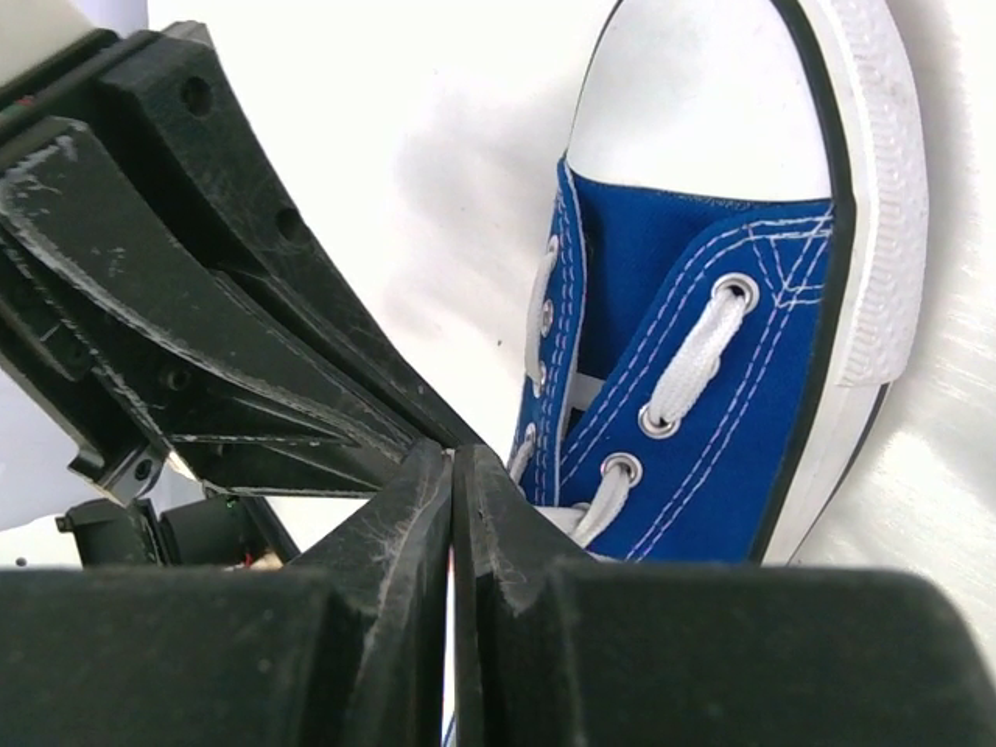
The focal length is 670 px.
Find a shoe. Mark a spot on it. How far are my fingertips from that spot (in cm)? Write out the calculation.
Where the fingertips would meet: at (453, 453), depth: about 14.9 cm
Shoe: at (724, 304), depth: about 14.6 cm
Forward = object depth - fingertip depth = 14.6 - 14.9 = -0.3 cm
Right of the fingertips: about 5.9 cm
Down from the fingertips: about -3.3 cm
Total distance = sqrt(forward^2 + right^2 + down^2) = sqrt((-0.3)^2 + 5.9^2 + (-3.3)^2) = 6.8 cm
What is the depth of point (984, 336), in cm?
14.0
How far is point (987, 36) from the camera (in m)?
0.131
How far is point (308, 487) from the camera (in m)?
0.178
